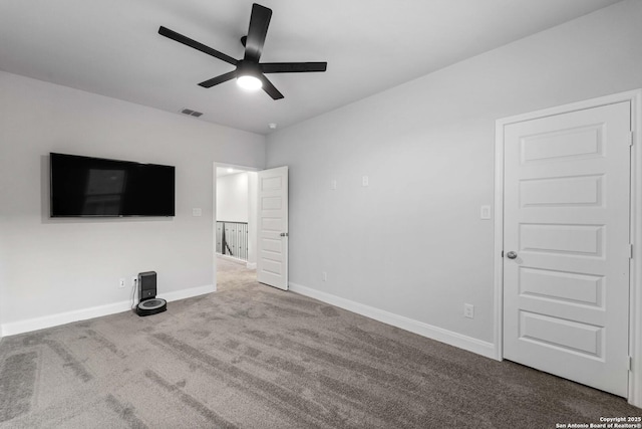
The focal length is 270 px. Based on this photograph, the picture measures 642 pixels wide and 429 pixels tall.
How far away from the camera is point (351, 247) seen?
3.67 m

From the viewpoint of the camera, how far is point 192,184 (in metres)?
4.21

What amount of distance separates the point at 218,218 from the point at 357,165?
6249mm

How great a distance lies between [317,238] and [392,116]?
2.04 m

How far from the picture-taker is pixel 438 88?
9.24 ft

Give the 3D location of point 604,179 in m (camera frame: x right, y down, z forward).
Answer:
(2.09, -0.26, 1.98)

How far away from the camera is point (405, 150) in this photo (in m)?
3.08

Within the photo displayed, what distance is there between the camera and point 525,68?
2.30m

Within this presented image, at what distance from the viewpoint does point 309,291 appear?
4254mm

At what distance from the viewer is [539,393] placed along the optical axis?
77.9 inches

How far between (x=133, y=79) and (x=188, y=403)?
3.25m

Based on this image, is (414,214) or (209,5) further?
(414,214)

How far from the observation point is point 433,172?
286cm

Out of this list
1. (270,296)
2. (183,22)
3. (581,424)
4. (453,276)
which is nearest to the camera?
(581,424)

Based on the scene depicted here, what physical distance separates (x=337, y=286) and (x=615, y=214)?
9.45 ft

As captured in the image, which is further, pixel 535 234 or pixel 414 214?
pixel 414 214

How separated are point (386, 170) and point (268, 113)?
1.97 m

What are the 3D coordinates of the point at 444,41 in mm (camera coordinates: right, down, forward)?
(1082, -1507, 2340)

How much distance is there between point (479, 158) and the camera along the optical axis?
2.55 m

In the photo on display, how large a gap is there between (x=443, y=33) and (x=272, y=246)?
3787 mm

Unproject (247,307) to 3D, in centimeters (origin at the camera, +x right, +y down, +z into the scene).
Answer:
(-102, 129, 370)

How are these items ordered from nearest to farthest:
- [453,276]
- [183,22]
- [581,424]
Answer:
[581,424] → [183,22] → [453,276]

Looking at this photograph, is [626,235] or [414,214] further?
[414,214]
